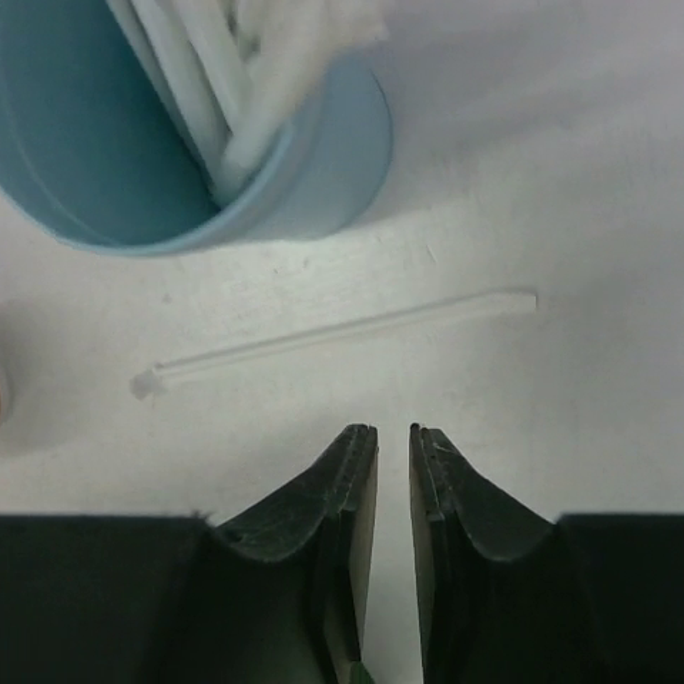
Question: Are my fingertips within 20 centimetres of the blue cup?
A) Yes
B) No
Answer: A

